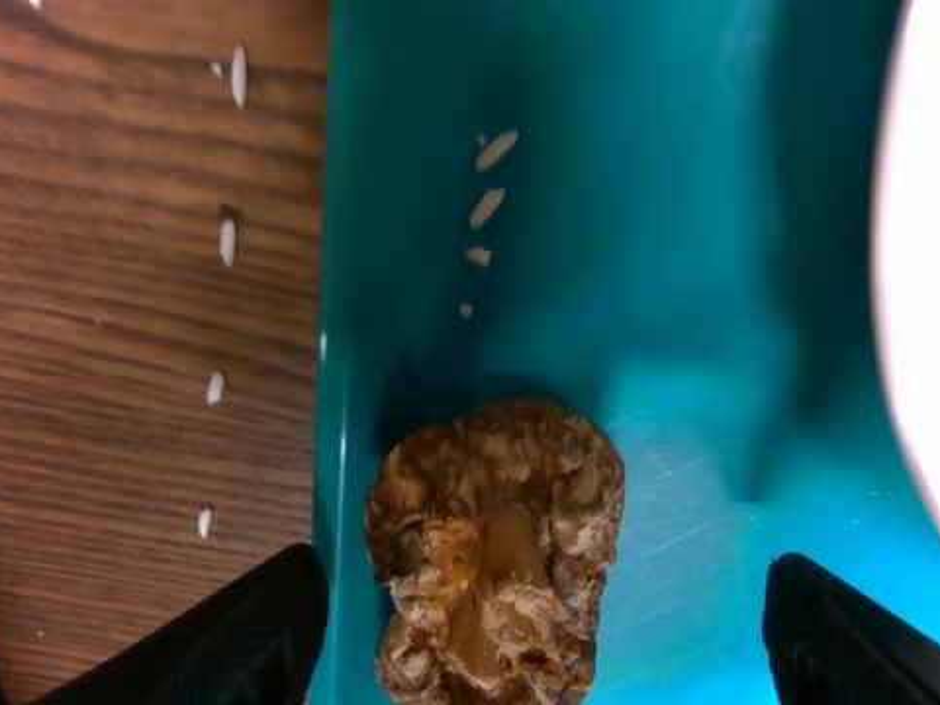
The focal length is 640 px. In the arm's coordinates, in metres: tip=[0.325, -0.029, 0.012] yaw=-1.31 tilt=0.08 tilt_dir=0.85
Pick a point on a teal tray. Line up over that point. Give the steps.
Teal tray: at (666, 296)
Where the gripper would land: (542, 579)
Offset right in the picture ≈ 0.018 m
Offset up in the picture ≈ 0.039 m
Picture right, in the arm's axes = (cos(yaw), sin(yaw)) = (cos(-1.31), sin(-1.31)) = (0.258, -0.966)
Picture up, in the arm's axes = (-sin(yaw), cos(yaw)) = (0.966, 0.258)
Move = offset right × picture right + offset up × picture up = 0.018 × (0.258, -0.966) + 0.039 × (0.966, 0.258) = (0.042, -0.007) m
Target = tip + move = (0.325, -0.029) + (0.042, -0.007) = (0.367, -0.036) m
Distance to move = √(0.042² + (-0.007)²) = 0.043 m
Lined up before moving (within 0.02 m)? 0.043 ≥ 0.02, so no
